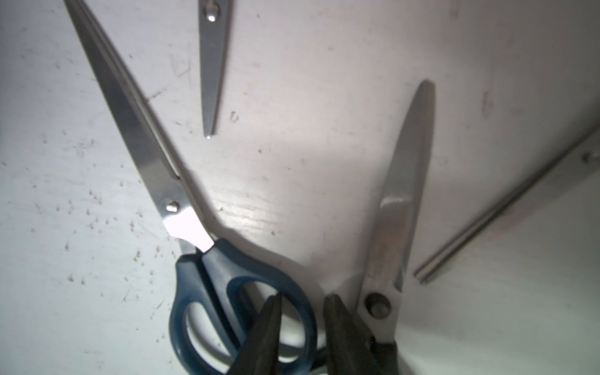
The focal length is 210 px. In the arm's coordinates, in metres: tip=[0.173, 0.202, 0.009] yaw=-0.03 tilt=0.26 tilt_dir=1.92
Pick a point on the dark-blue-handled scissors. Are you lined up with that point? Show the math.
Dark-blue-handled scissors: at (207, 266)
Where the gripper would land: (300, 306)
Error right in the picture ~ -0.040 m
Error up in the picture ~ 0.020 m
Picture right, in the arm's axes = (cos(yaw), sin(yaw)) = (cos(-0.03), sin(-0.03)) = (1.000, -0.030)
Picture up, in the arm's axes = (-sin(yaw), cos(yaw)) = (0.030, 1.000)
Move = error right * picture right + error up * picture up = -0.040 * (1.000, -0.030) + 0.020 * (0.030, 1.000) = (-0.039, 0.021) m
New position = tip + move = (0.173, 0.202) + (-0.039, 0.021) = (0.134, 0.223) m
Distance to move = sqrt((-0.039)**2 + 0.021**2) = 0.044 m
Lined up (within 0.02 m)? 0.044 >= 0.02, so no
